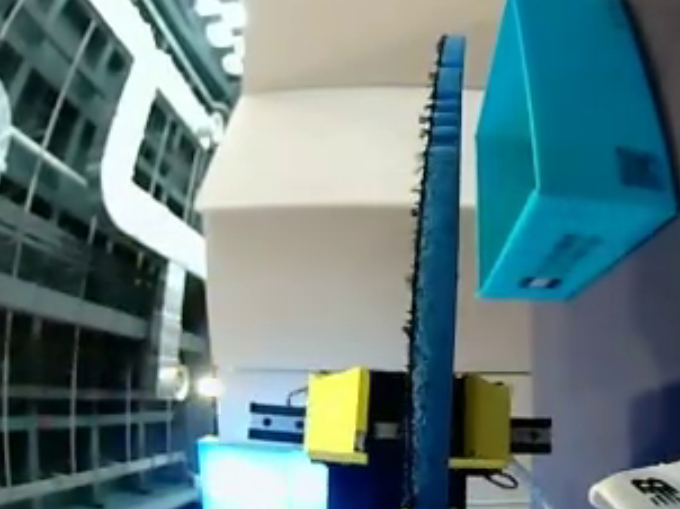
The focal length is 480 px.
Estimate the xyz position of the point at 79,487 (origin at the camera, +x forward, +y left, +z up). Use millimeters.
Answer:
(5094, 3637, -2817)

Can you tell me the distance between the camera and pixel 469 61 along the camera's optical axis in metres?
2.056

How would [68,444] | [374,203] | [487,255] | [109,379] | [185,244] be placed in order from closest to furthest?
[487,255] < [374,203] < [68,444] < [109,379] < [185,244]

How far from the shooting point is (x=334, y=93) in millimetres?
2197

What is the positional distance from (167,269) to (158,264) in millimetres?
200

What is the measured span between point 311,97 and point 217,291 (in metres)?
0.995

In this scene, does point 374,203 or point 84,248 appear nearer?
point 374,203

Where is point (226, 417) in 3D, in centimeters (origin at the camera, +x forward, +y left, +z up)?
(200.8, 53.2, -70.7)

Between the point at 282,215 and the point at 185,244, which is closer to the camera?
the point at 282,215

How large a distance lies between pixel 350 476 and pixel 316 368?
5.959 feet

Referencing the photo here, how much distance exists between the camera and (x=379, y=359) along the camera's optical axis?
1917mm

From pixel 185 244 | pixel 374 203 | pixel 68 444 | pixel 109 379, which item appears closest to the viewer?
pixel 374 203

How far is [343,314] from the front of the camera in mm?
1895

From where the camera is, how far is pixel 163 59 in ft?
17.547

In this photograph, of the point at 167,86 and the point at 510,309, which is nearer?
the point at 510,309

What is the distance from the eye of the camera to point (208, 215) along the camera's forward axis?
1.879 metres

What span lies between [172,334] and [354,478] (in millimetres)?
7145

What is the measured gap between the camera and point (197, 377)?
23.338 ft

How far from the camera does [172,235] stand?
21.109 feet

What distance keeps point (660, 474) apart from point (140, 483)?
299.72 inches

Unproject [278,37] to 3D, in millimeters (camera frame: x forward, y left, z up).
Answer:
(2102, 331, 1042)

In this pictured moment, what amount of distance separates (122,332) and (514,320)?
581.5 cm

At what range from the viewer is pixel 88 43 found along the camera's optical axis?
469.0 cm
